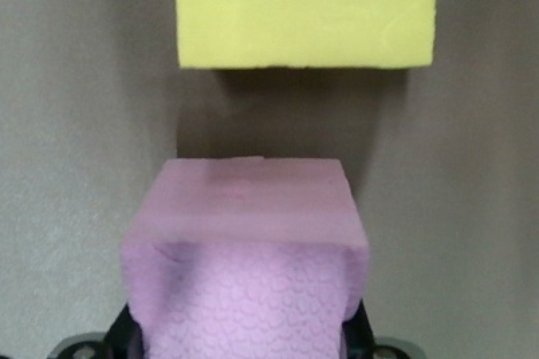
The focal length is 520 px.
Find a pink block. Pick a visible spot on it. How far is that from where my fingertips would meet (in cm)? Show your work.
Where the fingertips would meet: at (247, 326), depth ≈ 16.4 cm
Pink block: at (244, 251), depth ≈ 12.4 cm
Ahead = object depth - fingertip depth = 12.4 - 16.4 = -4.0 cm
Right of the fingertips ≈ 0.2 cm
Down from the fingertips ≈ -3.3 cm
Distance = sqrt(ahead^2 + right^2 + down^2) = sqrt((-4.0)^2 + 0.2^2 + (-3.3)^2) = 5.2 cm
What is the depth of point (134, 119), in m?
0.184
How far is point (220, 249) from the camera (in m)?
0.123
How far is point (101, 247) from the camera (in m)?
0.195
